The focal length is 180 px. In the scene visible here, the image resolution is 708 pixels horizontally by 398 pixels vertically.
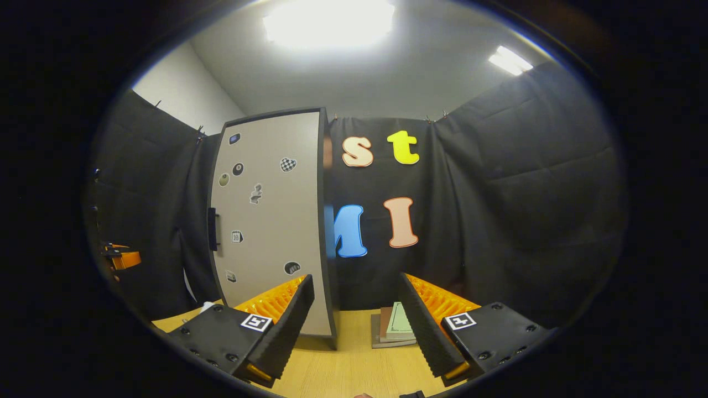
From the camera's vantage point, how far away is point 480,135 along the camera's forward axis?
68.6 centimetres

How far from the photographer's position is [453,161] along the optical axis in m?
0.88

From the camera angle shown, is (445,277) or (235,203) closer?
(235,203)

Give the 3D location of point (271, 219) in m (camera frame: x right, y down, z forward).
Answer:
(-0.218, 0.049, 0.422)

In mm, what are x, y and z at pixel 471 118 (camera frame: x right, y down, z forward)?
(666, -552, 735)

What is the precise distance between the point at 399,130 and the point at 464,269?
101.4 centimetres

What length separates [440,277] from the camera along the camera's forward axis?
78.8 cm

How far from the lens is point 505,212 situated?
560mm

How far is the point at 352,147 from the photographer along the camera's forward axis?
3.293 ft

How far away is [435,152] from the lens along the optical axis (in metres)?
0.98

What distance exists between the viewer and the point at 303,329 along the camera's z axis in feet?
1.26

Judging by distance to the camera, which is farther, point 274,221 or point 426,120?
point 426,120

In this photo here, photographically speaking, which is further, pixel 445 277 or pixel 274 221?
pixel 445 277

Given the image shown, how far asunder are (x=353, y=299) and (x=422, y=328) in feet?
2.83

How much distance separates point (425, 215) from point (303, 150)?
0.74 meters

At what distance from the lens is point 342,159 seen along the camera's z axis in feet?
3.20

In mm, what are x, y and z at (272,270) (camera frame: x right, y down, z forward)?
(-220, 204, 402)

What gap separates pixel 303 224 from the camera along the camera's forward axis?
432 millimetres

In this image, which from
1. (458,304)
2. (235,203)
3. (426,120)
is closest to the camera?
(458,304)

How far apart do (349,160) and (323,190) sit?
1.905 feet

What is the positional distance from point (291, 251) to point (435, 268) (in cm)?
75.8

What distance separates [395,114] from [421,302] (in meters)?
1.43

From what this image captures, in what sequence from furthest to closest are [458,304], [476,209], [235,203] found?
1. [476,209]
2. [235,203]
3. [458,304]
